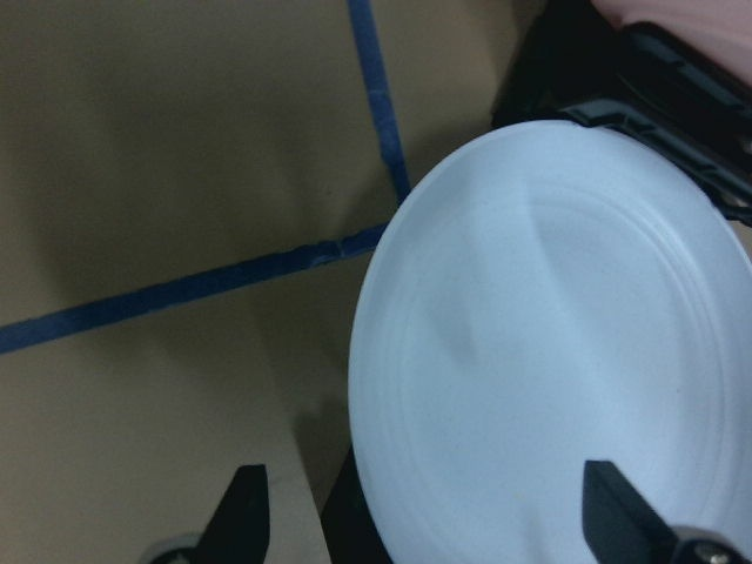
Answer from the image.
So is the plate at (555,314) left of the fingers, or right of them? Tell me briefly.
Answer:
Easy: right.
